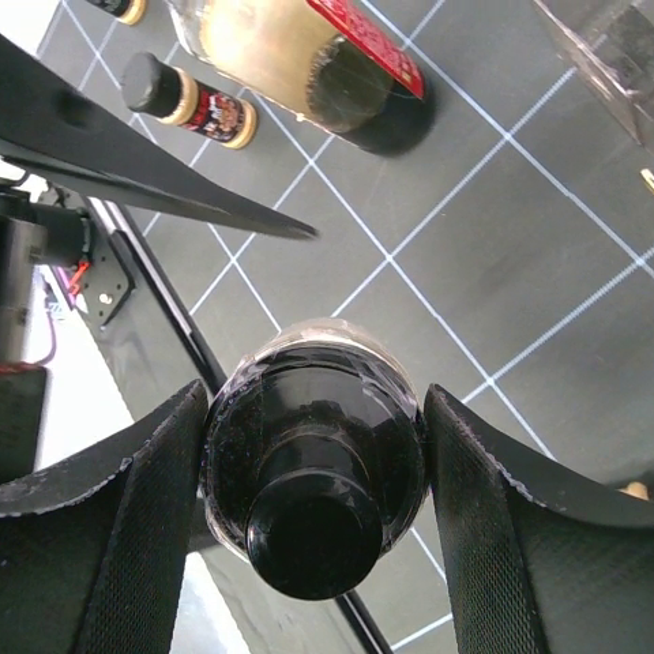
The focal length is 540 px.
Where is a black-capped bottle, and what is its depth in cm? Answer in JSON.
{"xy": [315, 483], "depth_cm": 9.6}
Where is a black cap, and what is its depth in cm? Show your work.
Location: (151, 85)
Opposite edges: (123, 76), (179, 95)
Size in the image = sqrt((179 - 123)^2 + (95 - 76)^2) = 59 px
True size ≈ 4.2 cm
Depth = focal length * true size / size in the image = 540 * 4.2 / 59 = 38.4 cm
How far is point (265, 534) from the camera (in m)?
0.097
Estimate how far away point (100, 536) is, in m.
0.067
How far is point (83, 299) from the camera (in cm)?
56.7
